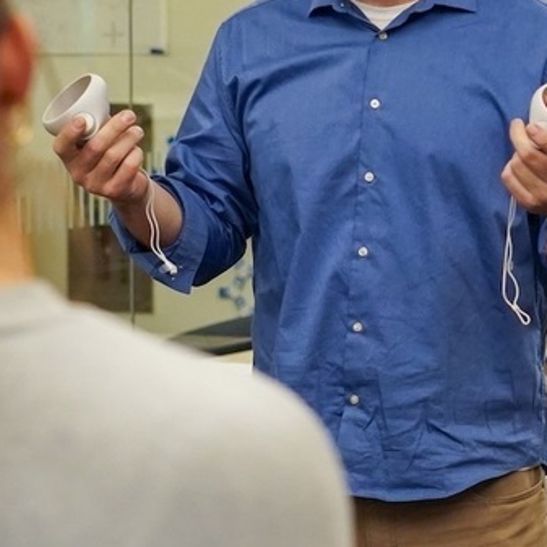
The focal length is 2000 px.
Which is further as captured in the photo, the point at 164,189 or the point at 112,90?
the point at 112,90

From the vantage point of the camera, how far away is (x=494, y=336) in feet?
8.00

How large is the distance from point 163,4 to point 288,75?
5.49ft

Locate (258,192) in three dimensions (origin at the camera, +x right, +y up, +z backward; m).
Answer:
(-0.02, 0.10, -2.52)

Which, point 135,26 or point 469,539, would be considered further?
point 135,26

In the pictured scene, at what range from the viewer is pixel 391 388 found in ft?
7.90

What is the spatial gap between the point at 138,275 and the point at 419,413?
175cm

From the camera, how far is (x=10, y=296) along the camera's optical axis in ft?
3.10

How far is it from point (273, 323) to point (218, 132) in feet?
0.85

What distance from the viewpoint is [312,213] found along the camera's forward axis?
245 cm

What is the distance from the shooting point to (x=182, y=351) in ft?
3.27

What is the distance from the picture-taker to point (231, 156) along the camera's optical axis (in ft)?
8.38

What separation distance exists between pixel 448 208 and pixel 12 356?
154cm

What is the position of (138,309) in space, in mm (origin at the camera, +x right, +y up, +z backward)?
(-276, -73, -4112)

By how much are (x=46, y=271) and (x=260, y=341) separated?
295mm

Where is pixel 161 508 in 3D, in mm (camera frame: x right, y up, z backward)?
(-51, -108, -926)

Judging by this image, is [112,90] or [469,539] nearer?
[469,539]

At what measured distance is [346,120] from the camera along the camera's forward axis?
8.14ft

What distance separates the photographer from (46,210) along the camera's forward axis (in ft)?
4.20

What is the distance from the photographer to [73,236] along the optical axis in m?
3.16

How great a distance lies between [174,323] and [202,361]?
130 inches
